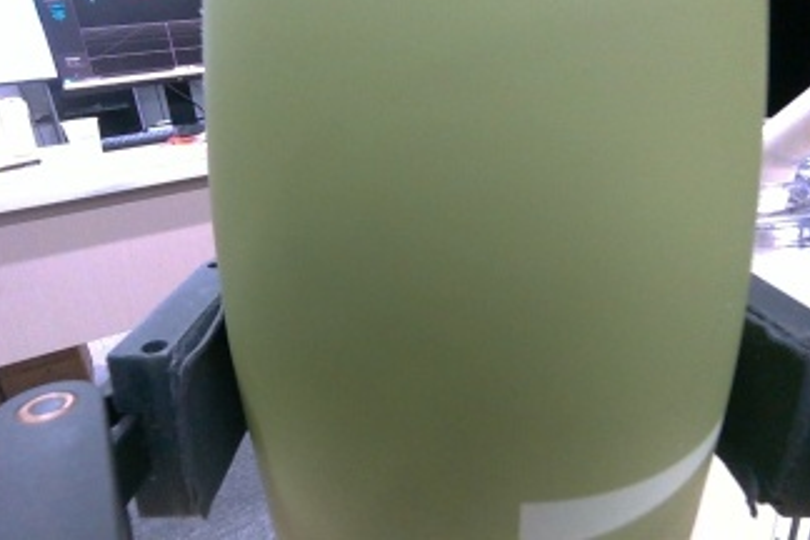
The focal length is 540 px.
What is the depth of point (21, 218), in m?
1.182
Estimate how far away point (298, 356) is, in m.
0.061
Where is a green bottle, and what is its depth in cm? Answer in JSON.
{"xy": [488, 101], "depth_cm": 4.7}
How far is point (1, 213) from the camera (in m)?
1.162
